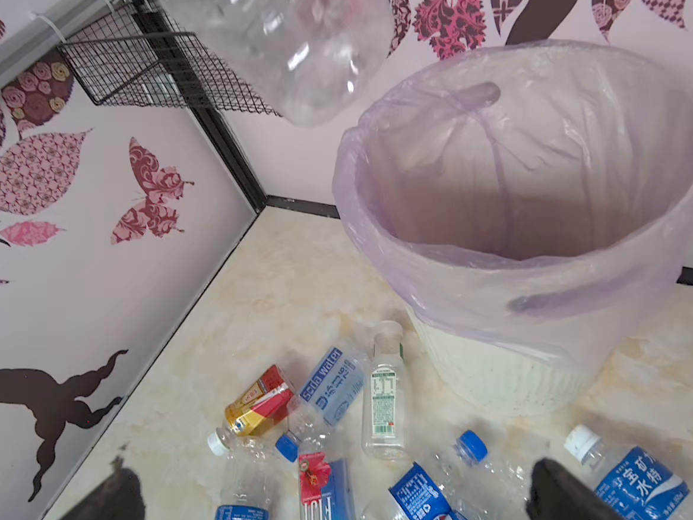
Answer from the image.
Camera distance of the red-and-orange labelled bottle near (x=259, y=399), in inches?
Approximately 21.2 inches
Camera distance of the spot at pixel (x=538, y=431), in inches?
Approximately 18.4 inches
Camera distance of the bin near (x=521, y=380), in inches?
Approximately 15.5 inches
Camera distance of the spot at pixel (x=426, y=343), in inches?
Approximately 17.5 inches
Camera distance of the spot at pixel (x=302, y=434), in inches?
Approximately 20.0 inches
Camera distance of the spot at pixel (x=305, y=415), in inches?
Approximately 20.1 inches
